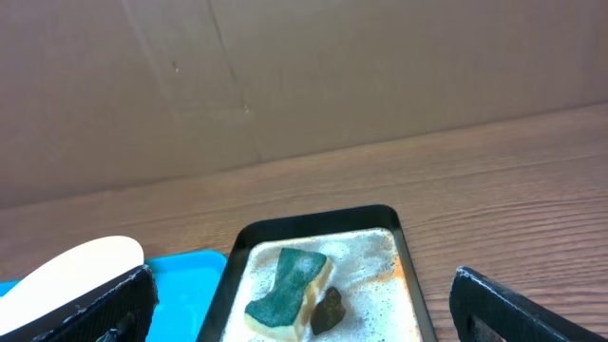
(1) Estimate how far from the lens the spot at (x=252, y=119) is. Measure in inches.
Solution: 24.2
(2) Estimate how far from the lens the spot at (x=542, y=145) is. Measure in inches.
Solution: 18.2
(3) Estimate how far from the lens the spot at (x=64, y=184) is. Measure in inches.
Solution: 29.4
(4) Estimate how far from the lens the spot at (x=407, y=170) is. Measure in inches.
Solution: 19.4
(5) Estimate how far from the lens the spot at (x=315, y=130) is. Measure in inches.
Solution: 24.2
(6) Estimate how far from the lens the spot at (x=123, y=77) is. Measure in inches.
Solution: 23.3
